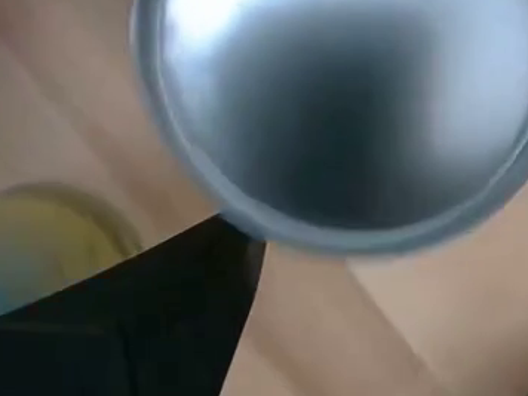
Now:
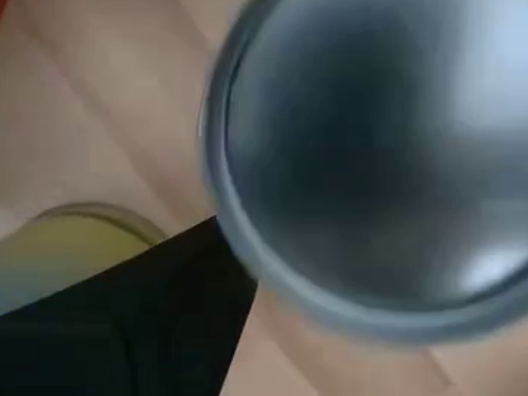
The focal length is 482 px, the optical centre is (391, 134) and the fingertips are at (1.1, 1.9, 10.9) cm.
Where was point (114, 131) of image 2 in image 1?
[69, 110]
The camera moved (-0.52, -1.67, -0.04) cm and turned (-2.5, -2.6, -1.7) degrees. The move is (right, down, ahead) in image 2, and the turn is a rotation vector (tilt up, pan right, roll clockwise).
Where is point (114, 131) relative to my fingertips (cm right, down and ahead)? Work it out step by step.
Match in image 1: (69, 110)
Lens distortion: small
Corrected for the turn = (69, 110) rotated by (2.5, 2.6, 1.7) degrees = (100, 81)
Parallax in y = 81 − 131 = -50 px
Pixels from centre = 81 − 134 = -53 px
Depth = (focal length × move down − pixels from centre × move ahead) ÷ parallax = (482 × (-1.67) − (-53) × (-0.04)) ÷ (-50) = (-804.94 − 2.12) ÷ (-50) = -807.06 ÷ (-50) = 16.1 cm
Right of the camera = (x − centre x) × depth ÷ focal length = (114 − 391) × 16.1 ÷ 482 = -9.3 cm
Down from the camera = (y − centre y) × depth ÷ focal length = (131 − 134) × 16.1 ÷ 482 = -0.1 cm
From the fingertips = (right, down, depth) − fingertips = (-9.3, -0.1, 16.1) − (1.1, 1.9, 10.9) = (-10.4, -2.0, 5.2) cm
If I closed now, would that point be between the fingertips? no
